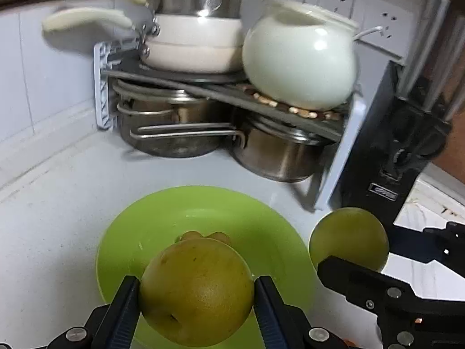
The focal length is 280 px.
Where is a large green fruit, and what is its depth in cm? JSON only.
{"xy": [196, 288], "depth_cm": 9.8}
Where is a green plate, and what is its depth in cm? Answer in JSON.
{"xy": [151, 223], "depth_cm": 30.7}
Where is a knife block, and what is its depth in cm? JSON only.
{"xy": [398, 137], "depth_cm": 25.1}
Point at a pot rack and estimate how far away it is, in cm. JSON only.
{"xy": [113, 58], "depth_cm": 39.4}
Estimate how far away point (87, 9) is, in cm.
27.9
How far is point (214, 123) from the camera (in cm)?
39.2
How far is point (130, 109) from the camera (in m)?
0.381
